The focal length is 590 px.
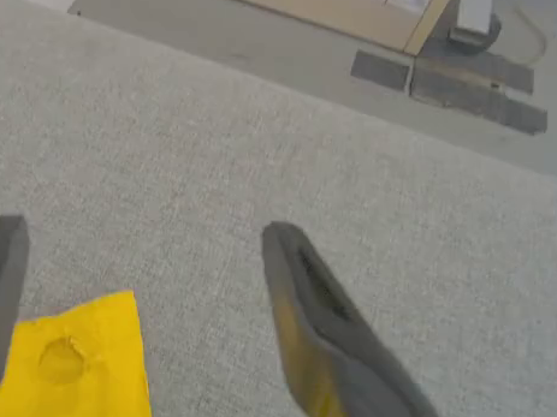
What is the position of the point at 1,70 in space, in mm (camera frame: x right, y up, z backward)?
(-144, 74, -289)

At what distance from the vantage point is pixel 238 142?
0.30m

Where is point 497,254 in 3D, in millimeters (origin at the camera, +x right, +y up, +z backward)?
(96, -20, -303)

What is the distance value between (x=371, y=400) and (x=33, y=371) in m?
0.17

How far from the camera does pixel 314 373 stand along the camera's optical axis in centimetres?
9.0

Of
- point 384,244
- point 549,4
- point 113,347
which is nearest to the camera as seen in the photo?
point 113,347

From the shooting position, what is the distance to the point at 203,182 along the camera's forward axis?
0.28 metres

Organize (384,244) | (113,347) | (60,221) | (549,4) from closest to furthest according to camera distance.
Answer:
1. (113,347)
2. (60,221)
3. (384,244)
4. (549,4)

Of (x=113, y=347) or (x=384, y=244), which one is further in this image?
(x=384, y=244)

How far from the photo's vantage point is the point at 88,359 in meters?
0.22

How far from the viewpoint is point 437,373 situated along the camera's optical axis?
0.859ft

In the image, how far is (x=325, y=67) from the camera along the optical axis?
0.83m

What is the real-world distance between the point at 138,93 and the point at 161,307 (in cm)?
12.1

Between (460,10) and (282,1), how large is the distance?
0.736 ft

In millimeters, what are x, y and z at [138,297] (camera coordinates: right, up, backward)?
(-57, -37, -243)

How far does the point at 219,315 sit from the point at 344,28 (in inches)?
27.14

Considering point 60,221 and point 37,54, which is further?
point 37,54

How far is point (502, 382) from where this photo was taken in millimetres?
268

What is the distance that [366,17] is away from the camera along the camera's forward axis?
0.84 meters

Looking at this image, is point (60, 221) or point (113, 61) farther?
point (113, 61)

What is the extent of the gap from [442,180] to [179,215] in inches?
5.23

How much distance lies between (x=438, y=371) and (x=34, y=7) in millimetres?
278

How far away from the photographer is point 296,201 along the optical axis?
0.952 ft
